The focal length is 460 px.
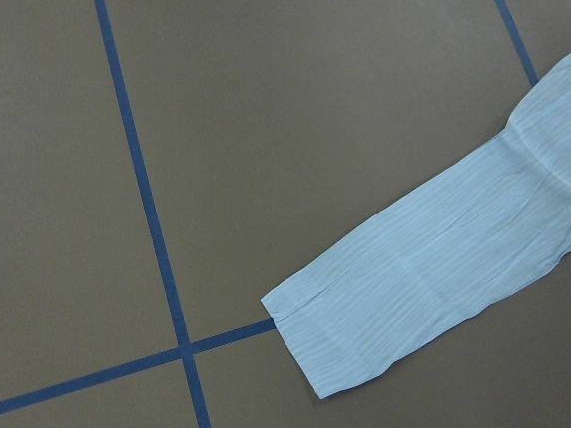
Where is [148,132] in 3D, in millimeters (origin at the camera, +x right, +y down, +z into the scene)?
(-128, -77, 438)

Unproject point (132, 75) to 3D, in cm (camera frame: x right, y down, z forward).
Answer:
(-14.7, -13.3, 44.9)

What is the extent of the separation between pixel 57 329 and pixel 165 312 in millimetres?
91

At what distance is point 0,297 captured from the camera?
402mm

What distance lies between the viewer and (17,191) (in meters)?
0.422

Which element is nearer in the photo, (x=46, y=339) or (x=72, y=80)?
(x=46, y=339)

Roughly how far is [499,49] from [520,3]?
2.42 inches

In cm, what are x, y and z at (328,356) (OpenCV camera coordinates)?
(3.7, 12.3, 39.9)

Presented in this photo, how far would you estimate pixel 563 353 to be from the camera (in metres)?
0.408

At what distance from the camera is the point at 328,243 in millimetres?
422

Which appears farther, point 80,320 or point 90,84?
point 90,84

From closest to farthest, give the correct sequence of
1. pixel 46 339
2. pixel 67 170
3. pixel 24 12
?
pixel 46 339 → pixel 67 170 → pixel 24 12

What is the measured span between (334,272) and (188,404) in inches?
6.56

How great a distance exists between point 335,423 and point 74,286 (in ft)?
0.830

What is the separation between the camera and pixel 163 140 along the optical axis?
437mm

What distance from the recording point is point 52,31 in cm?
45.6

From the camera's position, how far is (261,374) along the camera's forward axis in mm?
396

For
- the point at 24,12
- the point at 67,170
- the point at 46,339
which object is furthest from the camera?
the point at 24,12

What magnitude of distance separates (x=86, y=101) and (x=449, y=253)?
0.367 m

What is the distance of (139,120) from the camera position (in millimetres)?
440

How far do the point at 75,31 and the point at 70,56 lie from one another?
2.7cm

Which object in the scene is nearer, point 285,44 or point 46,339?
point 46,339

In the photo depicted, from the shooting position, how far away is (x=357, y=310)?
408 millimetres
